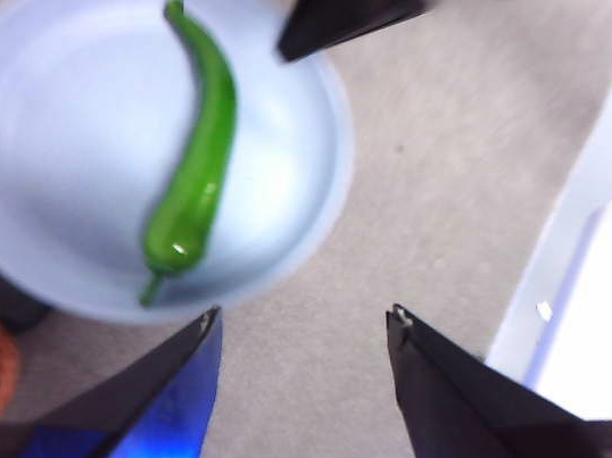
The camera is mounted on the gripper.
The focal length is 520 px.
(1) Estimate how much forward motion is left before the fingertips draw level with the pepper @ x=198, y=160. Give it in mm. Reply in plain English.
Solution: The forward offset of the pepper @ x=198, y=160 from the gripper's fingertips along the tool axis is 139 millimeters.
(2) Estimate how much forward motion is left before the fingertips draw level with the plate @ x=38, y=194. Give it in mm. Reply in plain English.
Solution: The forward offset of the plate @ x=38, y=194 from the gripper's fingertips along the tool axis is 135 millimeters.
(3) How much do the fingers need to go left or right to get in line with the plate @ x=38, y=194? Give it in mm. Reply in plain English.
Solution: The lateral shift required before the jaws line up with the plate @ x=38, y=194 is 136 millimeters left.
